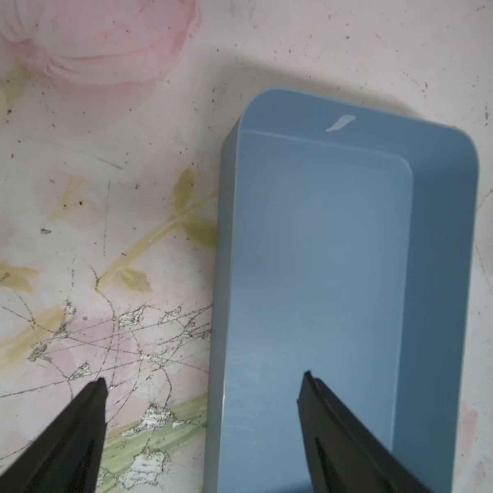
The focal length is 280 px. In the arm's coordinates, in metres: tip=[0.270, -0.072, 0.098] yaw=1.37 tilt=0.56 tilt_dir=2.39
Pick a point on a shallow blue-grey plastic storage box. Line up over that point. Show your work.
Shallow blue-grey plastic storage box: pixel (348, 204)
Where the gripper would land: (165, 327)
Gap right in the picture ≈ 0.134 m
Gap up in the picture ≈ 0.076 m
Picture right, in the arm's axes = (cos(yaw), sin(yaw)) = (cos(1.37), sin(1.37)) = (0.199, 0.980)
Picture up, in the arm's axes = (-sin(yaw), cos(yaw)) = (-0.980, 0.199)
Move = gap right * picture right + gap up * picture up = 0.134 * (0.199, 0.980) + 0.076 * (-0.980, 0.199) = (-0.048, 0.146) m
Goal = tip + move = (0.270, -0.072) + (-0.048, 0.146) = (0.222, 0.074) m
Distance to move = sqrt((-0.048)^2 + 0.146^2) = 0.154 m
Already lined up (within 0.02 m)? 0.154 >= 0.02, so no
